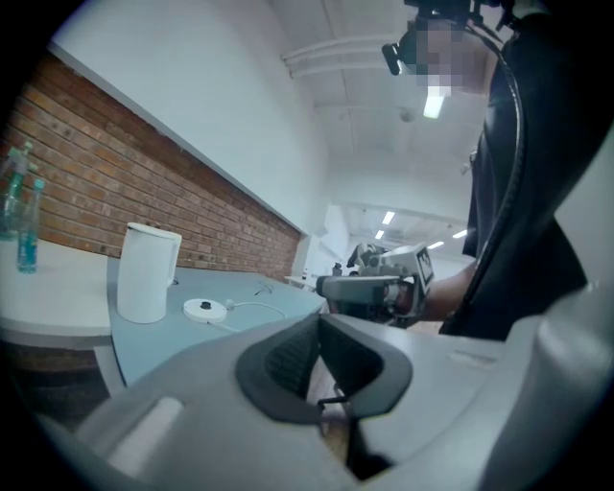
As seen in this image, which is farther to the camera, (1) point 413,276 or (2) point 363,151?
(2) point 363,151

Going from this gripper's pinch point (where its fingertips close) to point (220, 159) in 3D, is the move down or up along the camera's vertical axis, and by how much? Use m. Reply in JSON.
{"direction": "up", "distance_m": 0.573}

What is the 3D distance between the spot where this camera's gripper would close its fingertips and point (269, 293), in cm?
81.8

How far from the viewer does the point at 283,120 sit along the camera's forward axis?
1158mm

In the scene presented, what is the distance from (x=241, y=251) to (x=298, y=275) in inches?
47.20

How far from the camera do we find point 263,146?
1.04 metres

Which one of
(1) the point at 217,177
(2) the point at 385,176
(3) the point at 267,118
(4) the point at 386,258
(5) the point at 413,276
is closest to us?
(5) the point at 413,276

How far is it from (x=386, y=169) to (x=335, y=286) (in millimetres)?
2815

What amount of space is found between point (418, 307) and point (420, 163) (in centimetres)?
307.6

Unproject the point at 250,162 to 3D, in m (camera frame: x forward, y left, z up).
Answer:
(0.976, 0.448, 0.619)

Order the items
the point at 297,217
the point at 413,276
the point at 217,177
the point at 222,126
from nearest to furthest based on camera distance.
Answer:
the point at 413,276
the point at 222,126
the point at 217,177
the point at 297,217

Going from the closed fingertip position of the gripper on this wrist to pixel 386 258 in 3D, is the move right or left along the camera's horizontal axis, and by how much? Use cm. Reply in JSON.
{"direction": "right", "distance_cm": 11.4}

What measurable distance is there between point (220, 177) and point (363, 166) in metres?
2.38

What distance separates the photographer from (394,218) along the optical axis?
4317mm

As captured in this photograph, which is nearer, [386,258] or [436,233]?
[386,258]

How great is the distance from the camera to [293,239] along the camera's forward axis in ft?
7.12

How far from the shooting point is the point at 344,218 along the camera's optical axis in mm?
5194

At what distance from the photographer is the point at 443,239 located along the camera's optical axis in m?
4.51

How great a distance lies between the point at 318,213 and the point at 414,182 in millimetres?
1759

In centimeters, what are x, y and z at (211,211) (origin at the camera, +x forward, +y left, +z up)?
(89.7, 69.4, 22.6)

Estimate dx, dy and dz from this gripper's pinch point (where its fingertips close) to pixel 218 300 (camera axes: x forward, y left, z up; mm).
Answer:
(405, 384, -184)

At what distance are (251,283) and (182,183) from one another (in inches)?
31.48

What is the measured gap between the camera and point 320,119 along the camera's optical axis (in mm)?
1846

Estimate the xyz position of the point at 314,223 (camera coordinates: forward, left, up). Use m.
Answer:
(2.338, -0.076, 0.317)

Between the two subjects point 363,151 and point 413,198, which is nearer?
point 413,198

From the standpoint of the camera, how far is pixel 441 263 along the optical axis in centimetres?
477.1

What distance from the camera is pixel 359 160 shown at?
2417 millimetres
